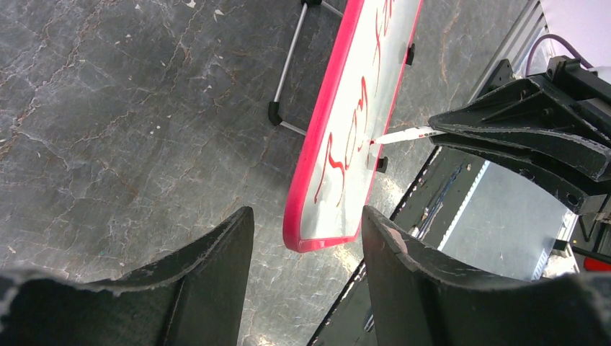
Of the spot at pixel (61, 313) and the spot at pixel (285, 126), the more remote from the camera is the spot at pixel (285, 126).
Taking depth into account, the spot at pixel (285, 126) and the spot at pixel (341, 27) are twenty-two centimetres apart.
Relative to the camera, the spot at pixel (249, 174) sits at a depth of thirty-two centimetres.
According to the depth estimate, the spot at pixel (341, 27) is thirteen centimetres from the camera.
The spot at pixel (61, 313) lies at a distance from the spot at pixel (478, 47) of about sixty-five centimetres.
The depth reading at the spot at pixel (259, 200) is thirty-three centimetres.
